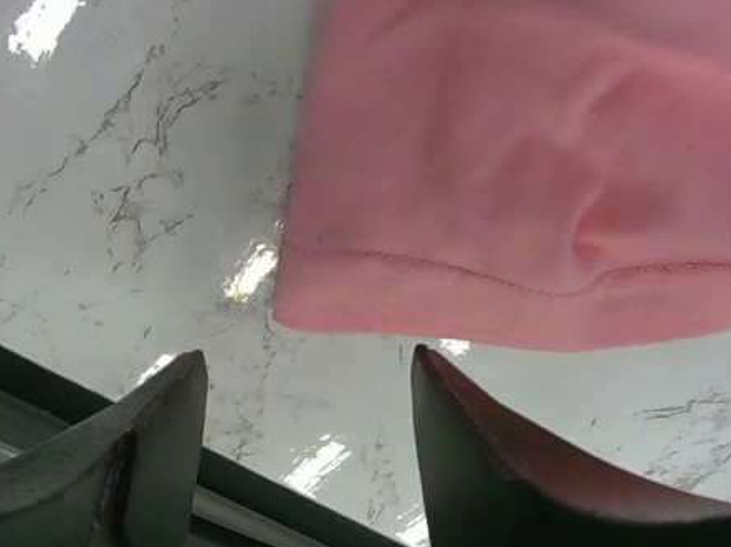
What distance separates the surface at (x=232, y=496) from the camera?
0.212 m
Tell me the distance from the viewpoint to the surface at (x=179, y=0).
0.130 m
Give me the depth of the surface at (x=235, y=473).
0.206 m
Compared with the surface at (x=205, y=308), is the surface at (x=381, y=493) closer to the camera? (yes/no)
No
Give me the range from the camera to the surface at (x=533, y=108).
0.152 m
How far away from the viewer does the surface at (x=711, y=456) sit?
0.225 m
